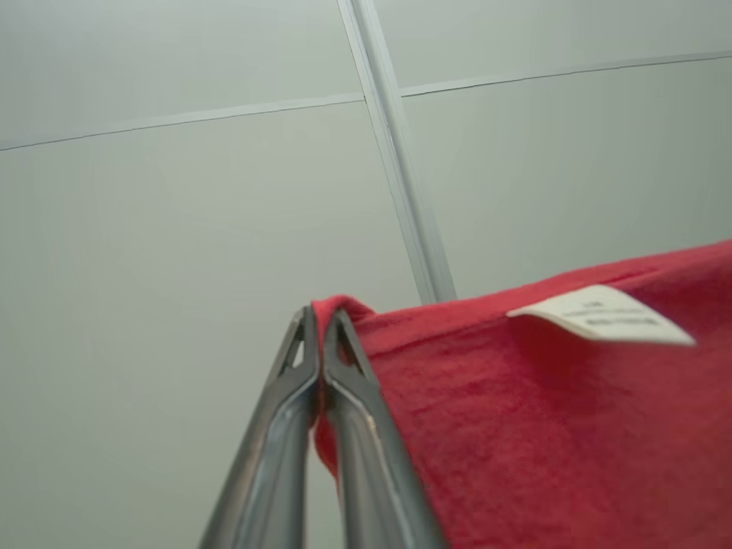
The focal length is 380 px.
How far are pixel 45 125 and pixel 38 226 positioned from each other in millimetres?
156

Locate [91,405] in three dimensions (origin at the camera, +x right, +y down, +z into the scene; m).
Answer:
(-0.365, 0.175, 0.461)

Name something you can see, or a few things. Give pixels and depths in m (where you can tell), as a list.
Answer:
- white label [601,314]
- panelled wall [105,267]: 0.484 m

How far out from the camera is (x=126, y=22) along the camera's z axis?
53.4cm

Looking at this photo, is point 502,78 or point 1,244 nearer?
point 1,244

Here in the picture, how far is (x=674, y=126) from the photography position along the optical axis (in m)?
0.743

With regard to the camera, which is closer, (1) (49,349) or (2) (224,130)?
(1) (49,349)

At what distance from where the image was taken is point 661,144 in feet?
2.411

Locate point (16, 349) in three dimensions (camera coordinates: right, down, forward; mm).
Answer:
(-455, 100, 436)

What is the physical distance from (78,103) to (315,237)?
40.8cm

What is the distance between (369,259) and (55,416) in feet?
1.594

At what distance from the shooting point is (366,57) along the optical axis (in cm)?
63.5

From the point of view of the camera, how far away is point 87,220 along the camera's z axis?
48.3 cm

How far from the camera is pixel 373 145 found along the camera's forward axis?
2.024ft

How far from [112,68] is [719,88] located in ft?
3.662

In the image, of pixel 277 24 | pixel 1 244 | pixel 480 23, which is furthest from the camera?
pixel 480 23

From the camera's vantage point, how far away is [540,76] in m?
0.700

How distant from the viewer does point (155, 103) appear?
535mm
